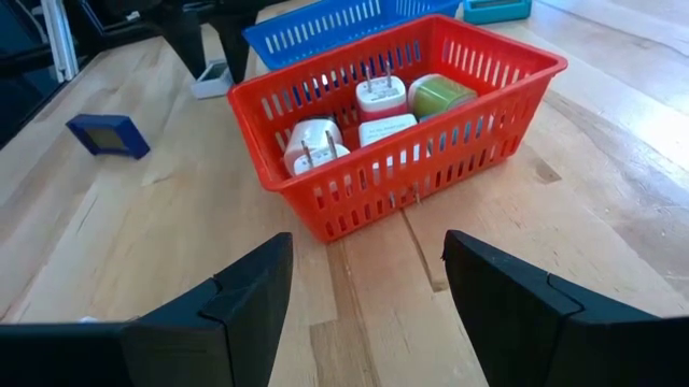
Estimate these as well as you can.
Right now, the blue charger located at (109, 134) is 10.9 inches from the gripper tips.
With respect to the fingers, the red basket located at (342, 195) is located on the left.
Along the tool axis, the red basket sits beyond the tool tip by 2.1 inches.
